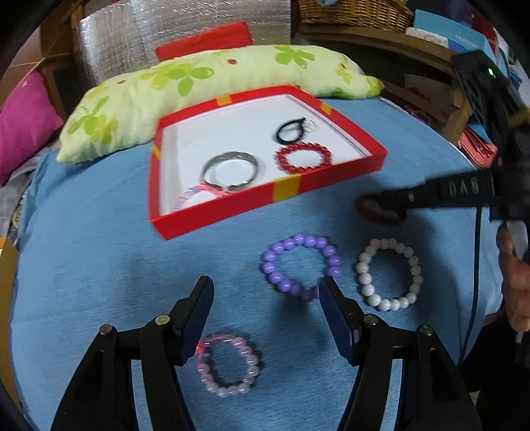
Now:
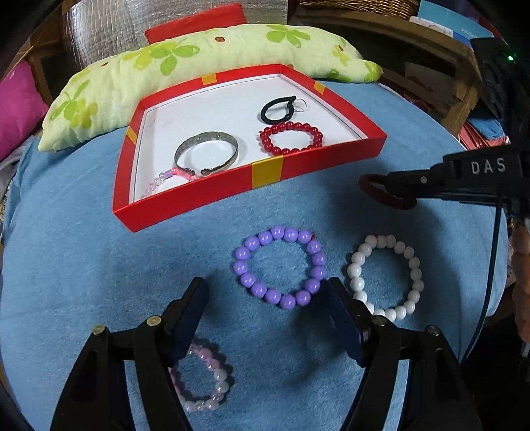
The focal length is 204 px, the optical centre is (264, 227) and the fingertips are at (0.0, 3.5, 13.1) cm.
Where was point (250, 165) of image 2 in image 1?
[272, 183]
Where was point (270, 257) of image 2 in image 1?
[292, 259]
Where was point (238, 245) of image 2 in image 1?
[265, 249]
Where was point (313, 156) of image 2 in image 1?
[324, 174]
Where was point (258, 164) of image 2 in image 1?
[278, 182]
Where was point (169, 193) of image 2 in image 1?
[201, 206]
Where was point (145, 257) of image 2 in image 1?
[179, 262]
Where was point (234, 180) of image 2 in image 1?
[257, 195]
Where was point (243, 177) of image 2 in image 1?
[266, 192]
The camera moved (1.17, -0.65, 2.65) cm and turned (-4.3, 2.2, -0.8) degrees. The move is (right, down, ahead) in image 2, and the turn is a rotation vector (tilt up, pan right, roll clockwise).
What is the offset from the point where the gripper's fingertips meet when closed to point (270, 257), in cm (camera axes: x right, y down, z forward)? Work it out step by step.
Same point in image 1: (292, 259)
Lens distortion: small
Corrected for the turn = (292, 259) rotated by (4.3, -2.2, 0.8) degrees = (284, 244)
Parallax in x = 284 - 270 = 14 px
Pixels from centre = 284 - 264 = 20 px
Depth = (focal length × move right - pixels from centre × move ahead) / parallax = (204 × 1.17 - 20 × 2.65) / 14 = (238.68 - 53) / 14 = 185.68 / 14 = 13.3 cm
Right of the camera = (x - centre x) × depth / focal length = (270 - 264) × 13.3 / 204 = 0.4 cm
Down from the camera = (y - centre y) × depth / focal length = (257 - 227) × 13.3 / 204 = 2.0 cm
From the fingertips = (right, down, depth) - fingertips = (0.4, 2.0, 13.3) - (0.0, 3.5, 13.1) = (0.4, -1.5, 0.2) cm
Between the fingers? maybe
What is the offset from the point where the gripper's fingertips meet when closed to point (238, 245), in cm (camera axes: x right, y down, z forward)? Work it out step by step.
Same point in image 1: (265, 249)
Lens distortion: small
Corrected for the turn = (265, 249) rotated by (4.3, -2.2, 0.8) degrees = (257, 234)
Parallax in x = 257 - 238 = 19 px
Pixels from centre = 257 - 264 = -7 px
Depth = (focal length × move right - pixels from centre × move ahead) / parallax = (204 × 1.17 - (-7) × 2.65) / 19 = (238.68 - (-18.55)) / 19 = 257.23 / 19 = 13.5 cm
Right of the camera = (x - centre x) × depth / focal length = (238 - 264) × 13.5 / 204 = -1.7 cm
Down from the camera = (y - centre y) × depth / focal length = (245 - 227) × 13.5 / 204 = 1.2 cm
From the fingertips = (right, down, depth) - fingertips = (-1.7, 1.2, 13.5) - (0.0, 3.5, 13.1) = (-1.7, -2.3, 0.4) cm
Between the fingers? no
